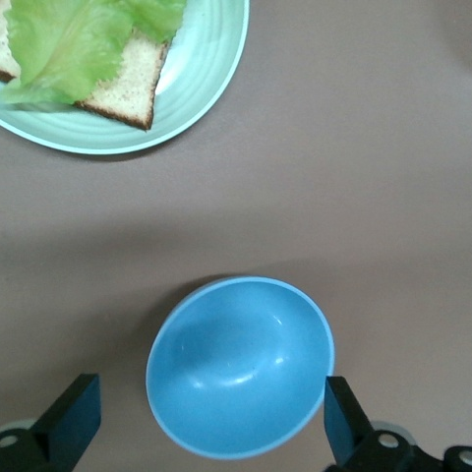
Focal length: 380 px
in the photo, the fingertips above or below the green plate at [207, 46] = below
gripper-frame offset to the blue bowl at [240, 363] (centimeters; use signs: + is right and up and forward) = (+1.2, -4.9, +13.8)
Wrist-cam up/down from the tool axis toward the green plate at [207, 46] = up
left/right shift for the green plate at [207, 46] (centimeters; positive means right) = -1.1
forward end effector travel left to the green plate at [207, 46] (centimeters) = 11.8
